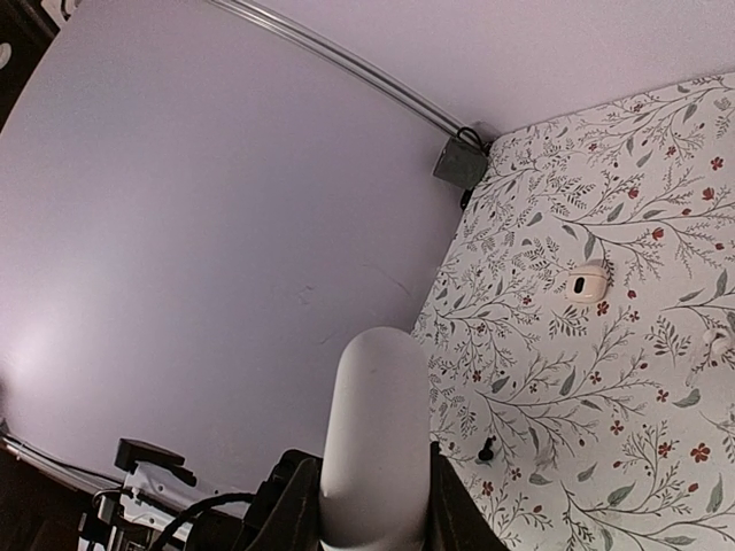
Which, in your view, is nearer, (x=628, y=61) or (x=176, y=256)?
(x=628, y=61)

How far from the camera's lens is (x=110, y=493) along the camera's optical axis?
0.285 meters

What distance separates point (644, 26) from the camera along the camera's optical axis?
1.061ft

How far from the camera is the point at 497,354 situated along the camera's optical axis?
1.664ft

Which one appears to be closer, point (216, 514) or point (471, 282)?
point (216, 514)

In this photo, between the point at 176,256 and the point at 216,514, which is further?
the point at 176,256

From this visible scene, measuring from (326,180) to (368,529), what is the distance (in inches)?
28.24

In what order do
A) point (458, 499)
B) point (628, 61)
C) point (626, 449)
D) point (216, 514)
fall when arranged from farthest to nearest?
point (628, 61)
point (626, 449)
point (216, 514)
point (458, 499)

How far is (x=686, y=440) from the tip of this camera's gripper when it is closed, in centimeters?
31.3

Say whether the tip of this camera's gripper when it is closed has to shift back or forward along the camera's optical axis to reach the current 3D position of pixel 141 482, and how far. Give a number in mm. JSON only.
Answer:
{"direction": "forward", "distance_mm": 199}

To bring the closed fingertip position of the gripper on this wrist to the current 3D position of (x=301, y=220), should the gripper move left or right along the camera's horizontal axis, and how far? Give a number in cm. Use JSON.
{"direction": "left", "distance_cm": 12.9}

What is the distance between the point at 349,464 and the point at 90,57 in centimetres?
86.1

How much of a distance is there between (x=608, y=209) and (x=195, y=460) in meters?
0.843

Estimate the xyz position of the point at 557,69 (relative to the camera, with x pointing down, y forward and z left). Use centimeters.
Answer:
(-30.8, 48.9, -28.4)

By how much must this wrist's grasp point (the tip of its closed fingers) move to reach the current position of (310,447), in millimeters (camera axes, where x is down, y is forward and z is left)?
(315, 675, 125)

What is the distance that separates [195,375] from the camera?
2.236ft

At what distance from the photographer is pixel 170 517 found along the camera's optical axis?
0.897ft

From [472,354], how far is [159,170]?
0.623 meters

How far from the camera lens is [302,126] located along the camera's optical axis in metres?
0.714

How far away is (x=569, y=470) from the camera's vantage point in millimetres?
326

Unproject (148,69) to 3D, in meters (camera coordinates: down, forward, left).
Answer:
(-0.392, 0.601, 0.423)

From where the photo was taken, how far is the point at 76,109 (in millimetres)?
558

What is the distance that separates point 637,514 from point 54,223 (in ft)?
3.067

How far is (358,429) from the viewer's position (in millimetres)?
78

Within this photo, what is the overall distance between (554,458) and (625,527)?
11.5cm

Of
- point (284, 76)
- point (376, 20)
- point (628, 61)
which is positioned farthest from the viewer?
point (284, 76)

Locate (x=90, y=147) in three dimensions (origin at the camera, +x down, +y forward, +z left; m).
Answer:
(-0.236, 0.578, 0.522)
